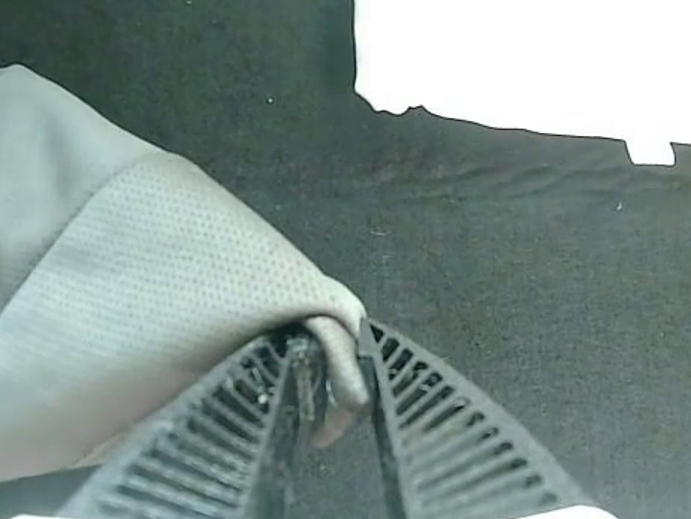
**Question:** Determine whether the spot at pixel (459, 430) or the grey shirt located at (88, 283) is closer to the camera. Return JSON.
**Answer:** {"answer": "spot at pixel (459, 430)"}

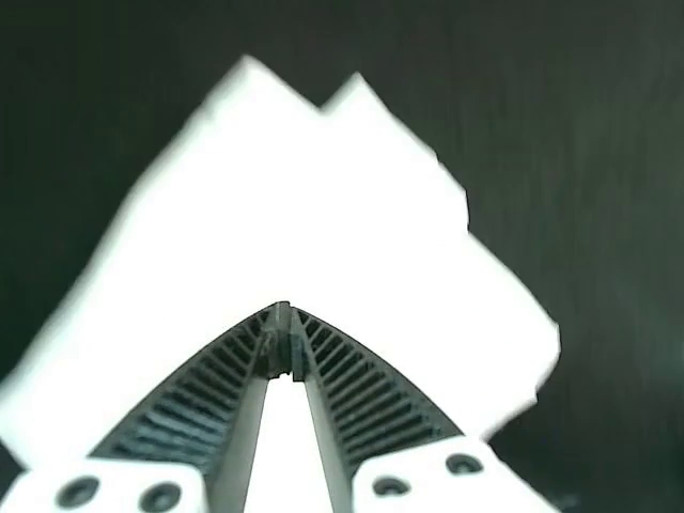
**Question:** Determine whether the white shirt located at (320, 214) or the spot at pixel (171, 470) is closer to the camera. Return JSON.
**Answer:** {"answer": "spot at pixel (171, 470)"}

